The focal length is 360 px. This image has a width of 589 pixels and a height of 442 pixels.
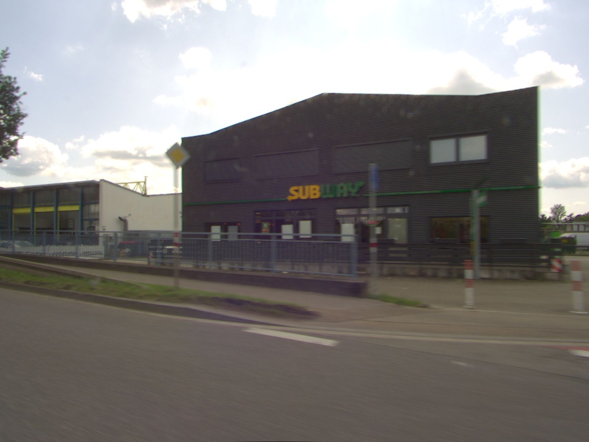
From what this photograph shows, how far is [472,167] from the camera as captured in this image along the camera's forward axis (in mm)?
16091

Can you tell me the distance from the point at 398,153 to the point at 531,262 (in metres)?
7.11

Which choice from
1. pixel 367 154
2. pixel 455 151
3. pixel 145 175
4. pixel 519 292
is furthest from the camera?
pixel 145 175

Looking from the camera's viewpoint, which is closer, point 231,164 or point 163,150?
point 163,150

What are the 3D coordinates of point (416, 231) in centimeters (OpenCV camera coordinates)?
(554, 47, 1683)

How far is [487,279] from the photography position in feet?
43.1

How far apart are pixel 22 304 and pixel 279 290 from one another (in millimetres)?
5306

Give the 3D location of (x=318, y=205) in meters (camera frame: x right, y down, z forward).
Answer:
(1.23, -0.76, 18.52)

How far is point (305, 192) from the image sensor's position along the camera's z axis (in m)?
18.6

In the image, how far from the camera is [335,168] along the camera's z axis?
1833 cm

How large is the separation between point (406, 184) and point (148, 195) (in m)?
26.2

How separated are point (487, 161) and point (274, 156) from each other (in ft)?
32.9

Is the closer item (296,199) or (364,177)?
(364,177)

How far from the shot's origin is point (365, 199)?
17.7 m

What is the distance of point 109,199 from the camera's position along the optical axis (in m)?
30.1

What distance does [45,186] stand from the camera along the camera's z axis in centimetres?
3151

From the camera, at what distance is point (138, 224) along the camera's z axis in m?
33.3

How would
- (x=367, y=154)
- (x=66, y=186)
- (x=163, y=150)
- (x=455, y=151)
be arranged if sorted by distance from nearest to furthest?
1. (x=163, y=150)
2. (x=455, y=151)
3. (x=367, y=154)
4. (x=66, y=186)

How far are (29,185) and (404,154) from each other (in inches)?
1282

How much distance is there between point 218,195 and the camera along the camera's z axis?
20713mm

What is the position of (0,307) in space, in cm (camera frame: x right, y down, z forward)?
(-550, 155, 647)

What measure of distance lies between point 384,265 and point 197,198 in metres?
11.7

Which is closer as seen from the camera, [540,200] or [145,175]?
[540,200]
